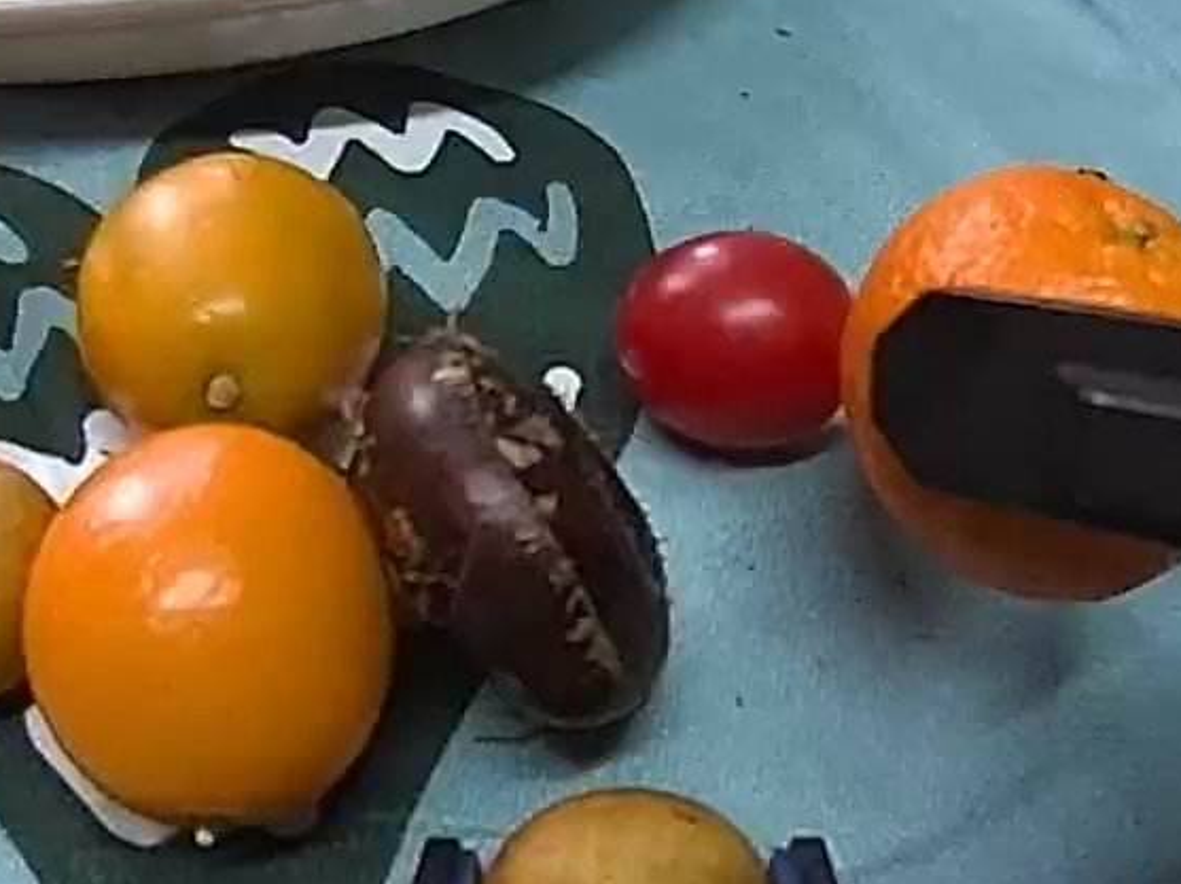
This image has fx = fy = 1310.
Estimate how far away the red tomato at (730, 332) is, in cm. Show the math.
True span ≈ 2.9 cm
Endpoints: (715, 456), (743, 229)
Span in pixels = √((743 − 715)² + (456 − 229)²) = 229 px
Depth = focal length × true span ÷ span in pixels = 1310 × 2.9 ÷ 229 = 16.6 cm
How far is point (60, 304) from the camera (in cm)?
17.0
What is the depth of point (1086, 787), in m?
0.146
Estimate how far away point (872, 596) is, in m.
0.160
